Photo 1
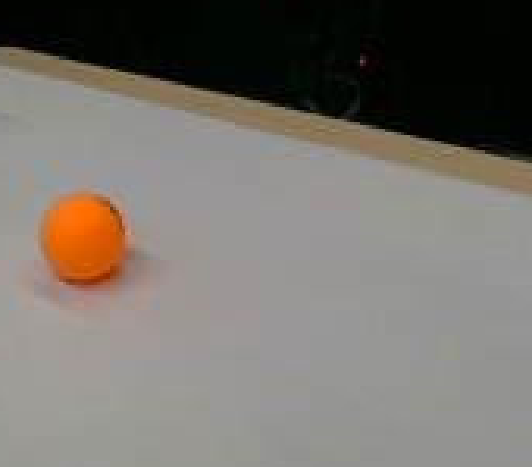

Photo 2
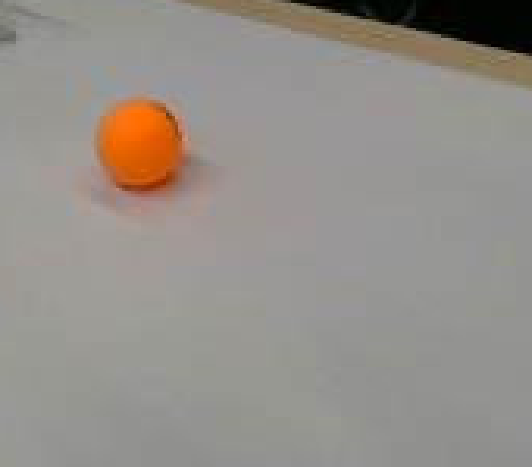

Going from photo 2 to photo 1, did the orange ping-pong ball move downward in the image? yes
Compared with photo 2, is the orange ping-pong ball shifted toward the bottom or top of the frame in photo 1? bottom
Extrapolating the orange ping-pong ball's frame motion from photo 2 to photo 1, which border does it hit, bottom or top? bottom
